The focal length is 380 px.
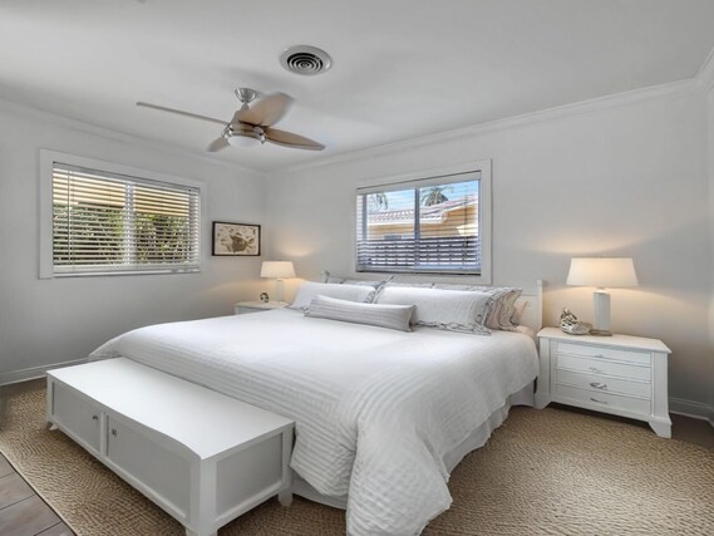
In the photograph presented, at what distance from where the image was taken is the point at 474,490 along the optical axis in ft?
6.35

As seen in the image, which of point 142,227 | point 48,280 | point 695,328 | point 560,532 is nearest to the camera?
point 560,532

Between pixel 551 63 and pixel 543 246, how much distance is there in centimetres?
148

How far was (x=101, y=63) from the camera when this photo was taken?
245 cm

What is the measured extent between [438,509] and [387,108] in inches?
113

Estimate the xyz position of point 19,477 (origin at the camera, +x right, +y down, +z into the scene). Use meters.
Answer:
(-1.77, 1.10, 1.93)

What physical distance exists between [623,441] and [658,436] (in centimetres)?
26

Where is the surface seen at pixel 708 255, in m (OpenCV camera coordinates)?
(2.48, -0.09, 2.82)

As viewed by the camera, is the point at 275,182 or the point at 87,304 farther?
the point at 275,182

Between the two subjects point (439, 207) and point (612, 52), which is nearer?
point (612, 52)

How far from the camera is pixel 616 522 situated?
1729mm

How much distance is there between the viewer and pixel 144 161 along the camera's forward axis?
4.07 metres

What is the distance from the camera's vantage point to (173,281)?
4377 mm

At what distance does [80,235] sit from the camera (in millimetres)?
3609

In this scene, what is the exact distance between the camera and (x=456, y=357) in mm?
2229

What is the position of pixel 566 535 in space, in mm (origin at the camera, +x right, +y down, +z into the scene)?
(875, 1121, 1643)

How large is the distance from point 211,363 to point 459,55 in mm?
2397

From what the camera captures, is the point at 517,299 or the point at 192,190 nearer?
the point at 517,299

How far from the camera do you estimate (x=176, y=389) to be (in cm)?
208

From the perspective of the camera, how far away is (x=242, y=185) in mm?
5130

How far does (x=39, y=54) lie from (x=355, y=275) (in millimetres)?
3302

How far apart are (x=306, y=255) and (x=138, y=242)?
1.96 metres

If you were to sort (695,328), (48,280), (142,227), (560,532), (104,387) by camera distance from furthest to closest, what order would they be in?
(142,227), (48,280), (695,328), (104,387), (560,532)
